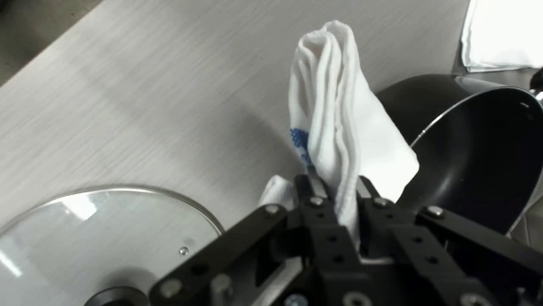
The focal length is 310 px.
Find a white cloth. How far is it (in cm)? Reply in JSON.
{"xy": [348, 139], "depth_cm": 15.3}
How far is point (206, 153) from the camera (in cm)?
31.3
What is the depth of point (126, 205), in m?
0.30
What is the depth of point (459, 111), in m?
0.40
